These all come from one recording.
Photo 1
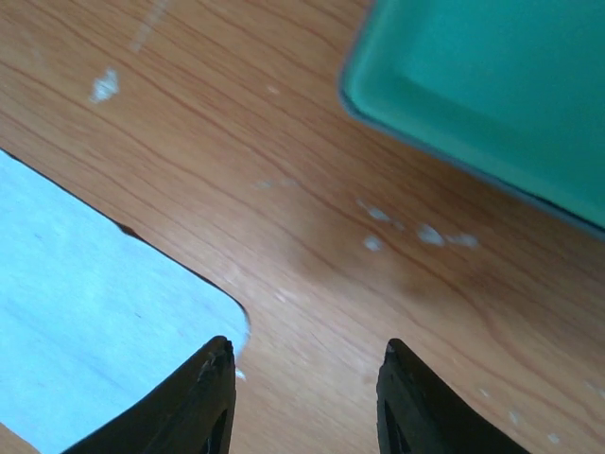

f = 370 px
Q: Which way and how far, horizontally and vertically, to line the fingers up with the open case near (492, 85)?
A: 45mm to the right, then 62mm up
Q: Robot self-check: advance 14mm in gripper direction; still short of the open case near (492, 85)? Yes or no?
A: Yes
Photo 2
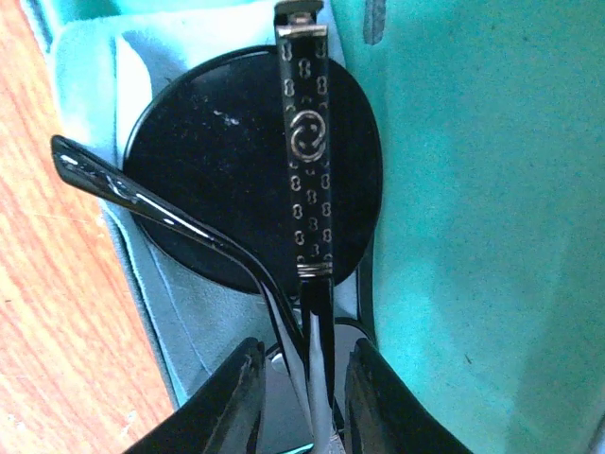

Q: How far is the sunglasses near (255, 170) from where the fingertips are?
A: 48mm
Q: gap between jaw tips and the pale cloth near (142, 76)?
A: 73mm
